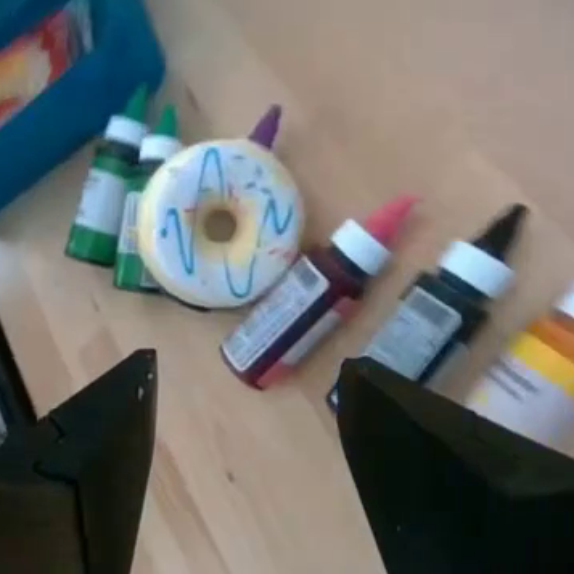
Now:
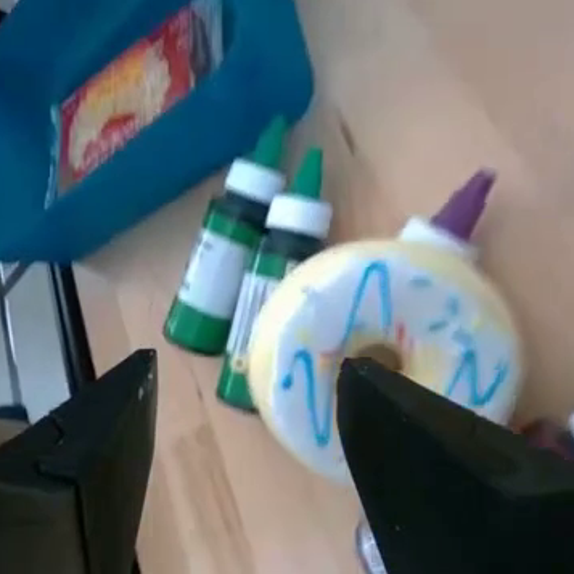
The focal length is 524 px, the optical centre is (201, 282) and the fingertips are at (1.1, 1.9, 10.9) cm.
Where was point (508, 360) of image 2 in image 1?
[294, 206]
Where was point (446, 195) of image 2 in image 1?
[254, 123]
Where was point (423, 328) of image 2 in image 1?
[242, 187]
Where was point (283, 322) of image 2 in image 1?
[157, 193]
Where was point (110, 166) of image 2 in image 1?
[0, 137]
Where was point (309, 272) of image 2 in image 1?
[172, 160]
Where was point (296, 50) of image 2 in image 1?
[151, 37]
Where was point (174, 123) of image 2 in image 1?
[56, 96]
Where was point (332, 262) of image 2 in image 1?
[186, 153]
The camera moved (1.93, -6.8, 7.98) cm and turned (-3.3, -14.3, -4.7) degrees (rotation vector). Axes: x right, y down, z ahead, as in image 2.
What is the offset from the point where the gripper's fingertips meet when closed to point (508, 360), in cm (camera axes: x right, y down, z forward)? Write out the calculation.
Match in image 1: (294, 206)
Lens distortion: small
Without the rotation = (294, 206) rotated by (3.3, 14.3, 4.7) degrees = (448, 181)
Parallax in y = 181 − 360 = -179 px
Pixels from centre = 181 − 282 = -101 px
Depth = (focal length × move down − pixels from centre × move ahead) / parallax = (524 × (-6.8) − (-101) × 7.98) / (-179) = (-3563.2 − (-805.98)) / (-179) = -2757.22 / (-179) = 15.4 cm
Right of the camera = (x − centre x) × depth / focal length = (508 − 201) × 15.4 / 524 = 9.0 cm
Down from the camera = (y − centre y) × depth / focal length = (360 − 282) × 15.4 / 524 = 2.3 cm
From the fingertips = (right, down, depth) − fingertips = (9.0, 2.3, 15.4) − (1.1, 1.9, 10.9) = (7.9, 0.4, 4.5) cm
If I closed now, would that point be between the fingertips? no
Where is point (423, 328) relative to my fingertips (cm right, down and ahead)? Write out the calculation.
Match in image 1: (242, 187)
Lens distortion: small
Without the rotation = (242, 187) rotated by (3.3, 14.3, 4.7) degrees = (390, 159)
Parallax in y = 159 − 328 = -169 px
Pixels from centre = 159 − 282 = -123 px
Depth = (focal length × move down − pixels from centre × move ahead) / parallax = (524 × (-6.8) − (-123) × 7.98) / (-169) = (-3563.2 − (-981.54)) / (-169) = -2581.66 / (-169) = 15.3 cm
Right of the camera = (x − centre x) × depth / focal length = (423 − 201) × 15.3 / 524 = 6.5 cm
Down from the camera = (y − centre y) × depth / focal length = (328 − 282) × 15.3 / 524 = 1.3 cm
From the fingertips = (right, down, depth) − fingertips = (6.5, 1.3, 15.3) − (1.1, 1.9, 10.9) = (5.4, -0.6, 4.4) cm
If I closed now, would that point be between the fingertips? no
